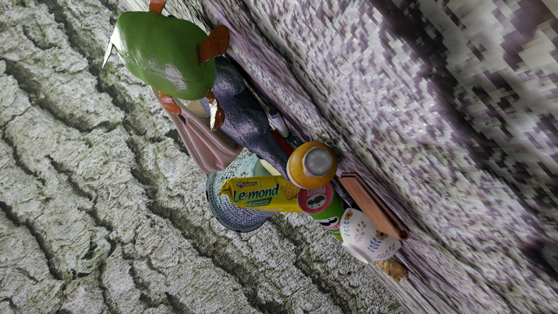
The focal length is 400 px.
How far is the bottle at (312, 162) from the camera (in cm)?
59.0
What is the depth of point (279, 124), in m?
0.735
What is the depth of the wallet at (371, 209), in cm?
59.0
